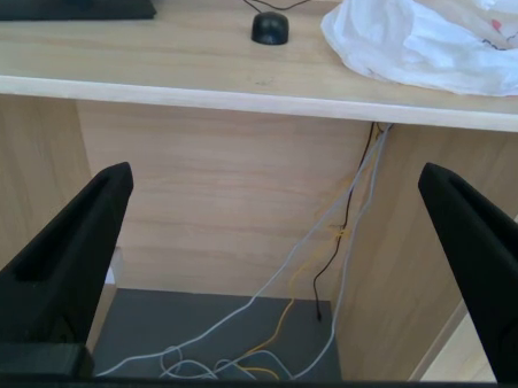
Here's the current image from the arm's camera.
Q1. If the image were mistakenly rotated a full 360 degrees, which side of centre would the bag seen at (456, 33) land on, right or left?
A1. Right

Q2. Is there more horizontal room between the bag seen at (456, 33) and the left edge of the photo than between it and the right edge?
A2. Yes

